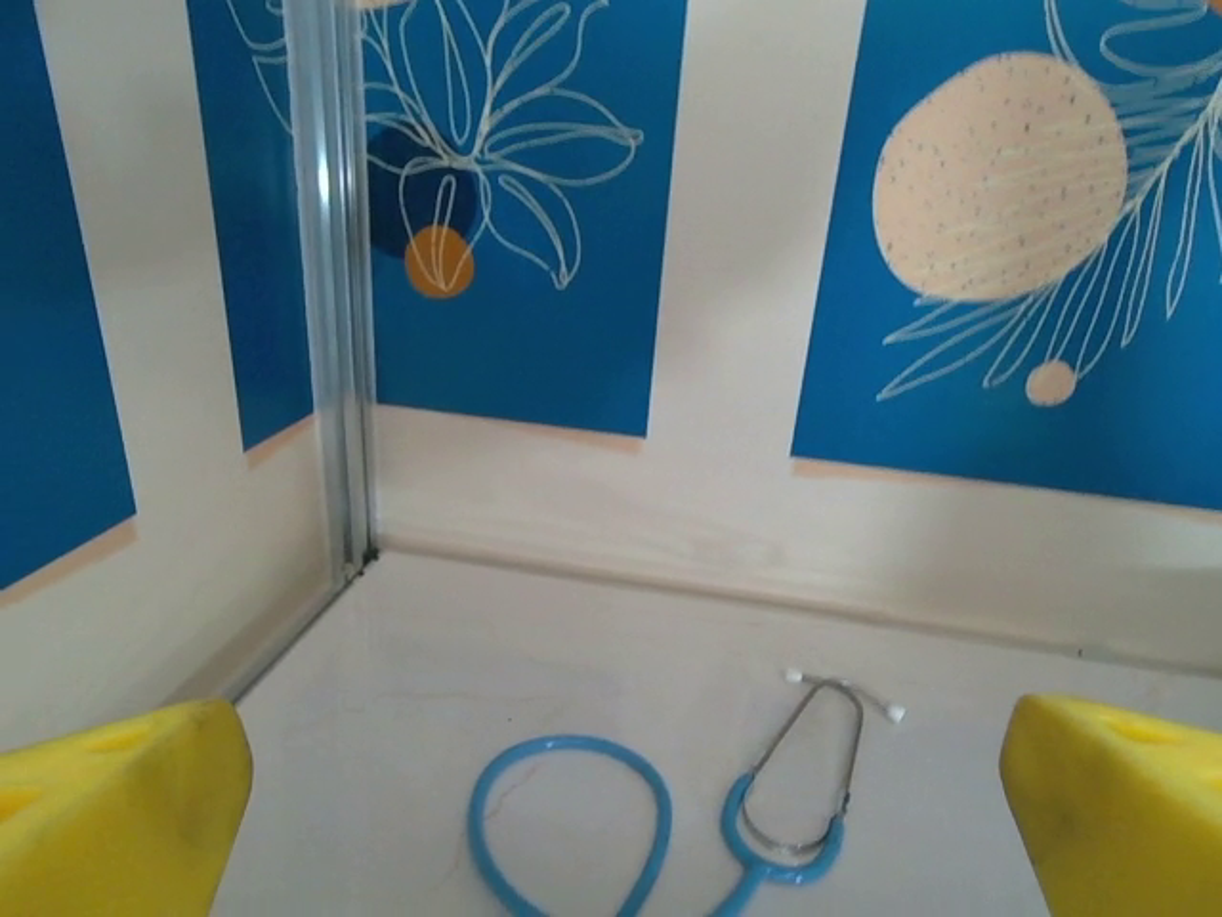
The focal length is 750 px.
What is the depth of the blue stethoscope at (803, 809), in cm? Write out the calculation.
Physical size ≈ 6.3 cm
Edge pixels: (738, 779), (842, 828)
Size in pixels = √((842 − 738)² + (828 − 779)²) = 115 px
Depth = focal length × physical size ÷ size in pixels = 750 × 6.3 ÷ 115 = 41.1 cm
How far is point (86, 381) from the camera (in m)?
0.412
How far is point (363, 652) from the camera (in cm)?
55.5
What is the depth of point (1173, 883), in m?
0.067
